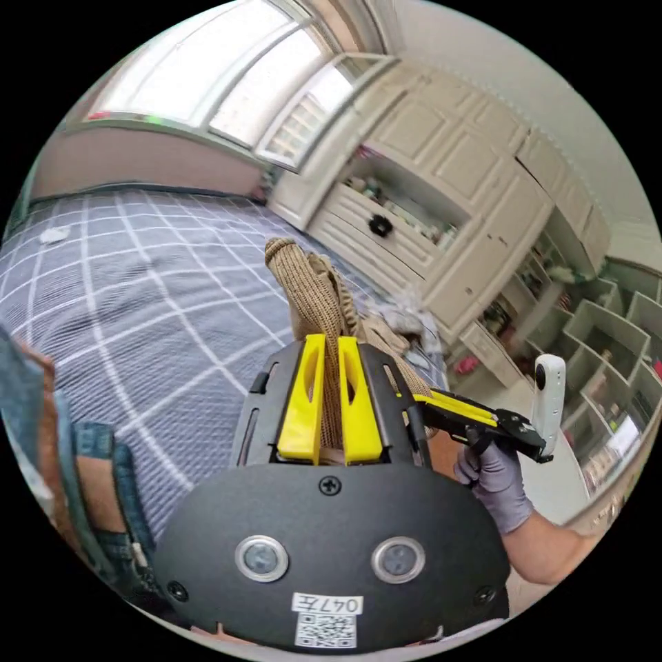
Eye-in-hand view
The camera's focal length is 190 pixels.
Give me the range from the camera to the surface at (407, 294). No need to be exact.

It's about 2.2 m away.

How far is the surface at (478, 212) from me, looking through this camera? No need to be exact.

Roughly 1.6 m from the viewpoint.

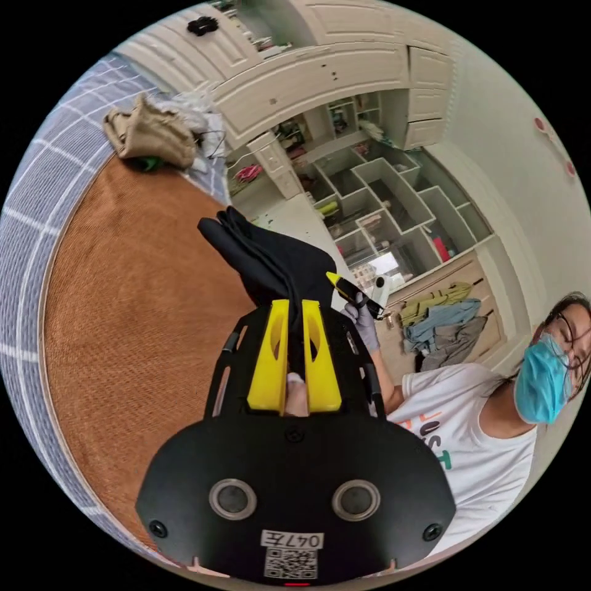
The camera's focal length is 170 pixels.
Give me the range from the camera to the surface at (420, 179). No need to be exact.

It's about 2.6 m away.

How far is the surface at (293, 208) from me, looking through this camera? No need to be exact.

Roughly 2.8 m from the viewpoint.

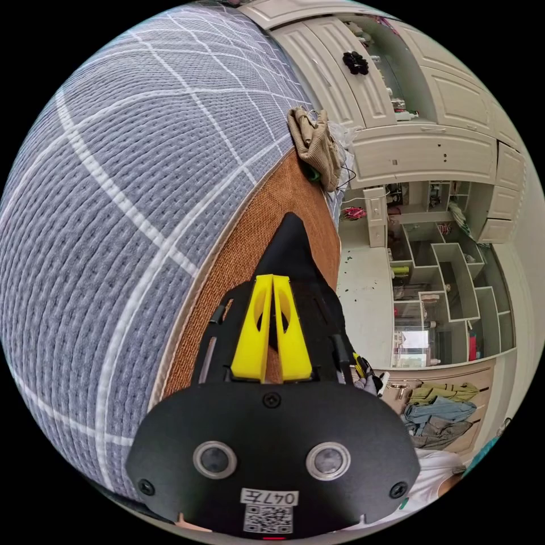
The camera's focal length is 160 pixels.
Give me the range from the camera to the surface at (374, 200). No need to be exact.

It's about 1.9 m away.

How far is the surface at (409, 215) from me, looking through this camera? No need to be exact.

Roughly 2.6 m from the viewpoint.

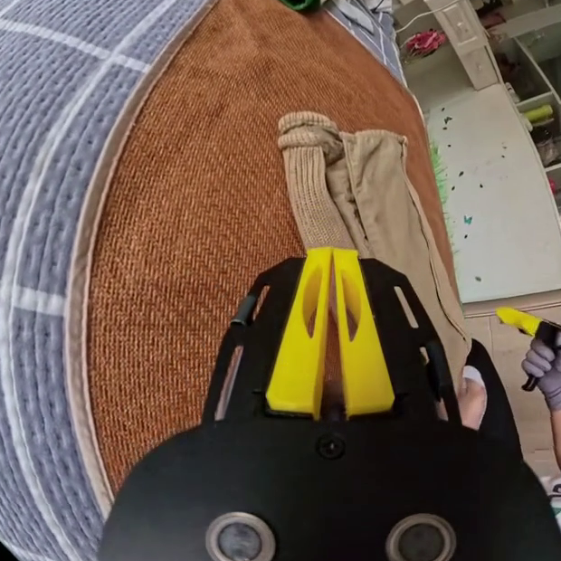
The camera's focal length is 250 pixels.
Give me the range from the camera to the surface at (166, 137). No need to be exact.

It's about 0.3 m away.

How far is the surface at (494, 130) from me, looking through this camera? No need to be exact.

Roughly 1.6 m from the viewpoint.

